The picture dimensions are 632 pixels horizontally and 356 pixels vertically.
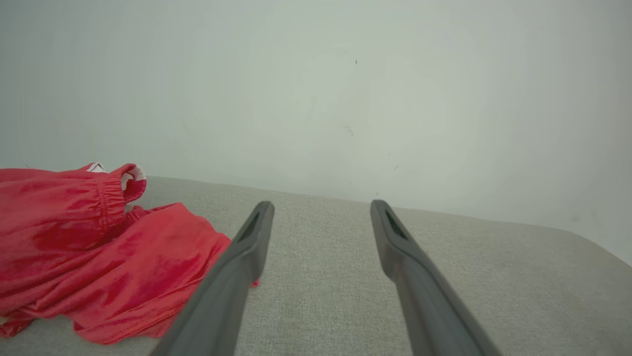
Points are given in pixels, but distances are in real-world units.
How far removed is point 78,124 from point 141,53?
0.267 m

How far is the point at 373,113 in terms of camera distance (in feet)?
2.048

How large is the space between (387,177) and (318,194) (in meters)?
0.207

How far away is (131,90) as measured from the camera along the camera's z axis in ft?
1.879

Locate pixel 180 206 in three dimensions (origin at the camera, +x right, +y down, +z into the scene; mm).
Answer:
(-143, 19, 255)

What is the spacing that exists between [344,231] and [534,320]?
0.765 feet

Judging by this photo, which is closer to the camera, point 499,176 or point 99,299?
point 99,299

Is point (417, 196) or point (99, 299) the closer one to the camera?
point (99, 299)

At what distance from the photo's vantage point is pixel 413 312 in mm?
65

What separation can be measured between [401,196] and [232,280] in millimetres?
725

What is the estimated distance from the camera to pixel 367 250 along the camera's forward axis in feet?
1.019

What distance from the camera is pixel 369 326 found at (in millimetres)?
216

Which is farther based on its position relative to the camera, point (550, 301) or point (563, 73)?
point (563, 73)

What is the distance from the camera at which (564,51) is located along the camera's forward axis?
57.0 cm

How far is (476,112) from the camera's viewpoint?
0.632 m

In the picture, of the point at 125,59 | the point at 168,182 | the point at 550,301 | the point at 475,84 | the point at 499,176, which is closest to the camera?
the point at 550,301

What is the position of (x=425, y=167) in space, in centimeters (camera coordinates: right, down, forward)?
(31.4, -5.9, 69.9)

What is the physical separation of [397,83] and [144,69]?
604mm

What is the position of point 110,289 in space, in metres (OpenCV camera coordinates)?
(-0.153, 0.075, 0.173)

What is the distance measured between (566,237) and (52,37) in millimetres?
1211

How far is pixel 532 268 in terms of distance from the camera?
1.121 ft

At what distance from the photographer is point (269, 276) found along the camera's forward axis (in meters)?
0.247

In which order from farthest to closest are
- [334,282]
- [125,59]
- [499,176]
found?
[499,176] > [125,59] > [334,282]
